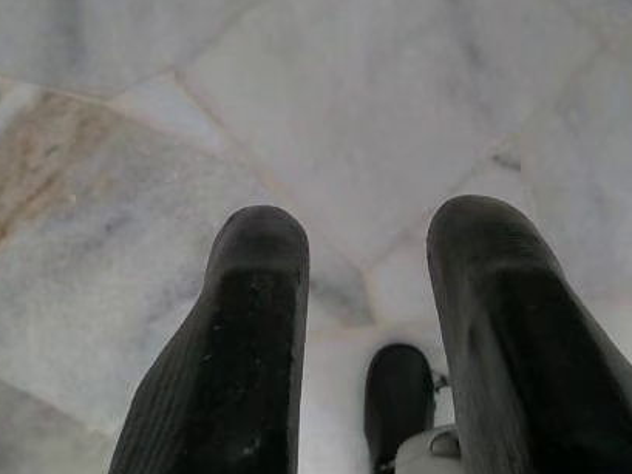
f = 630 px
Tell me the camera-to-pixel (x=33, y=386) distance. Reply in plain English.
Pixel (x=33, y=386) sits about 67.3 centimeters away.
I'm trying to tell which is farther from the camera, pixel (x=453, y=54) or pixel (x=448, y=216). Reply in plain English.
Pixel (x=453, y=54) is the more distant one.
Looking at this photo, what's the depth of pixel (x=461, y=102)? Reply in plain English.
67.9 centimeters, roughly.
